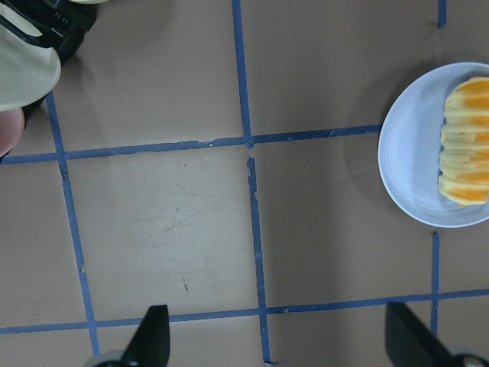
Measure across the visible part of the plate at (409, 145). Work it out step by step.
Actual span ≈ 19.7 cm
Opposite edges: (433, 69), (433, 225)
Apparent span = 225 - 69 = 156 px
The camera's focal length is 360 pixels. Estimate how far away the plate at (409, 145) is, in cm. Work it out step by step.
Distance = focal length · actual span / apparent span = 360 · 19.7 / 156 = 45.5 cm
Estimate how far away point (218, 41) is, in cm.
42.5
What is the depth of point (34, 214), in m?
0.472
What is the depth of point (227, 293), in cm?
50.2
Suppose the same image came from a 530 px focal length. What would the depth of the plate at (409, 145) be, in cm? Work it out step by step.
Distance = focal length · actual span / apparent span = 530 · 19.7 / 156 = 66.9 cm
